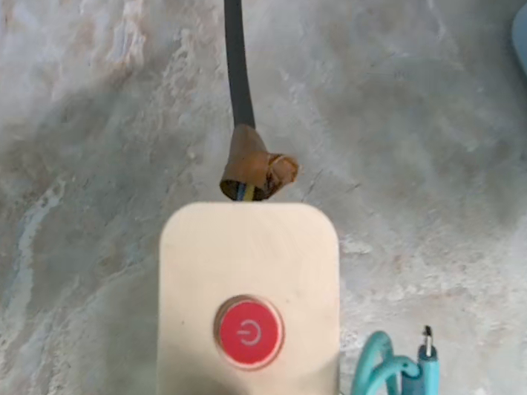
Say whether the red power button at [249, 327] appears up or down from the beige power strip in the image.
Down

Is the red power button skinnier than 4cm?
Yes

